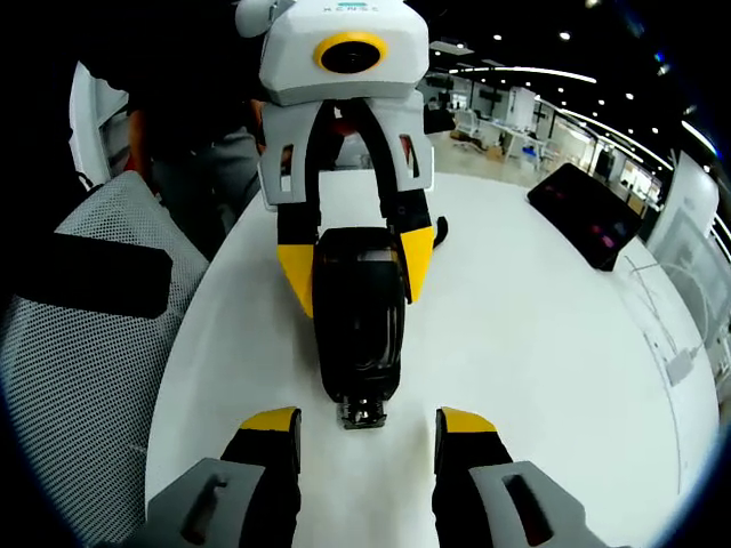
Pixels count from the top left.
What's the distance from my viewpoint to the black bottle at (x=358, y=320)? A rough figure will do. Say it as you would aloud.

One hundred seven millimetres

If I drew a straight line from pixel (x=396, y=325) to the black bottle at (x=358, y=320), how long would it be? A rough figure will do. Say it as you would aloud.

Nineteen millimetres

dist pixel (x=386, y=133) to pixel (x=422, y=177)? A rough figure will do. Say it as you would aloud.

Thirty-three millimetres

